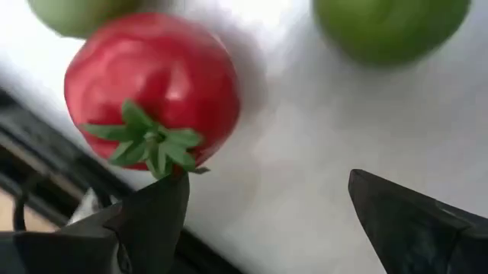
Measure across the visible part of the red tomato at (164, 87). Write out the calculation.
Real size ≈ 6.5 cm
Opposite edges: (64, 80), (236, 93)
Size in the image = √((236 − 64)² + (93 − 80)²) = 172 px
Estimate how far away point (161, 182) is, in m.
0.091
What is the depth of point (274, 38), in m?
0.128
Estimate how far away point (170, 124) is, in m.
0.090
